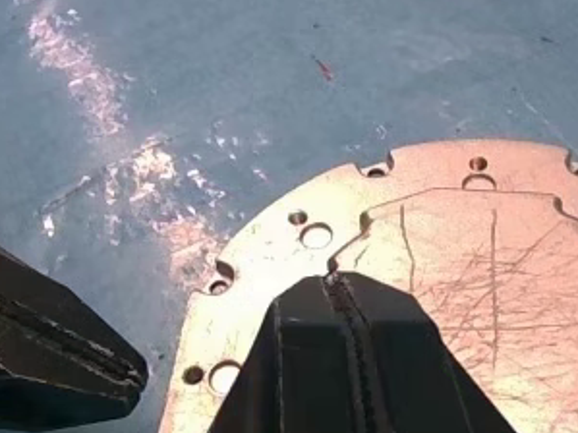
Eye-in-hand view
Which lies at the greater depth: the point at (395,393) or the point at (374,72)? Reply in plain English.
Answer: The more distant is the point at (374,72).
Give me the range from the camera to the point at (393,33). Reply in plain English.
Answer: Maybe 0.230 metres.
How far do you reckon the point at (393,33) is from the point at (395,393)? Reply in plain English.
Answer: Roughly 0.175 metres in a straight line.
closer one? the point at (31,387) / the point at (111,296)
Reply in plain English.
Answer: the point at (31,387)
